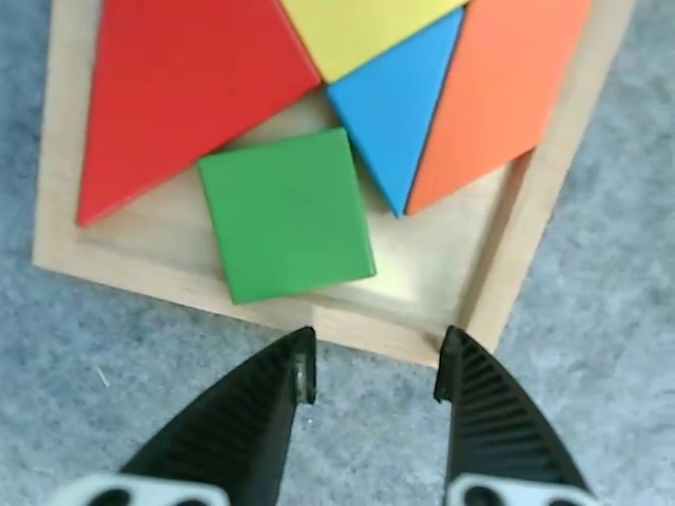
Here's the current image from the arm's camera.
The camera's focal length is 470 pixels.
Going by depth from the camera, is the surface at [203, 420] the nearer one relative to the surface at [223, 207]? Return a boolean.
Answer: true
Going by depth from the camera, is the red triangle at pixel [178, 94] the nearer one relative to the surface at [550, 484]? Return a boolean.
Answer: false
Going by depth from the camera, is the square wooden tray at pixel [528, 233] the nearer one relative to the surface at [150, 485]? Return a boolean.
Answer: false
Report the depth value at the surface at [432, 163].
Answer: about 11.0 centimeters
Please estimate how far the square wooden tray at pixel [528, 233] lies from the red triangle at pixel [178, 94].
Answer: about 8.8 centimeters
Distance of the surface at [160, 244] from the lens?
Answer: about 12.3 centimeters
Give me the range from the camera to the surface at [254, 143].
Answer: about 11.6 centimeters
